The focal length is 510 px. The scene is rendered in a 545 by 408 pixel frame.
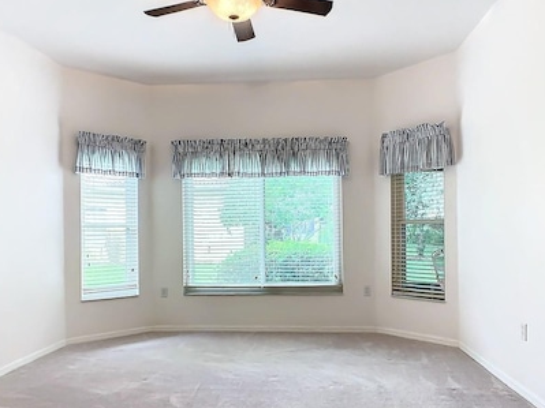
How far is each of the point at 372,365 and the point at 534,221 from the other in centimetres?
173

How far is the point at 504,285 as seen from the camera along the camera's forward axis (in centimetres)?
369

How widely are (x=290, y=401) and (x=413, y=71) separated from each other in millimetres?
3512

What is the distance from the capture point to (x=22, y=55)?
444cm

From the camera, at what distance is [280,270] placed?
5609 mm

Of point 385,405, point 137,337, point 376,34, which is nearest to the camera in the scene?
point 385,405

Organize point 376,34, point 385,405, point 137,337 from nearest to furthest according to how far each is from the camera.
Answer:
point 385,405
point 376,34
point 137,337

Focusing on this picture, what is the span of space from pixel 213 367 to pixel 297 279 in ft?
5.77

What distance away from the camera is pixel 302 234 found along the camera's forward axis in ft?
18.4

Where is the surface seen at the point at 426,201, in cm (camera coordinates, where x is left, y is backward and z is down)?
(-152, -509, -2)

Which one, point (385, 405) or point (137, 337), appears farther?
point (137, 337)

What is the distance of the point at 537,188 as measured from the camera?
3163 mm

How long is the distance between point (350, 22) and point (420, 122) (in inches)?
57.7

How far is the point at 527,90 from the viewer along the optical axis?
3311 mm

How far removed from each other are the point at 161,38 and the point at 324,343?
3.16 meters

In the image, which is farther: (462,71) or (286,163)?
(286,163)

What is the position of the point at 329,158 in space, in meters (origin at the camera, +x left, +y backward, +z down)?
(-0.60, -5.46, -0.47)

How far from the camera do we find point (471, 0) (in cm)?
378

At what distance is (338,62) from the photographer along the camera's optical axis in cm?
503

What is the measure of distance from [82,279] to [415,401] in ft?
11.3

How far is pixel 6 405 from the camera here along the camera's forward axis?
319 centimetres

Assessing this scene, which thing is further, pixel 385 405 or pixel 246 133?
pixel 246 133

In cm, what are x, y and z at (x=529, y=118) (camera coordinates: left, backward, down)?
(-161, -329, -53)
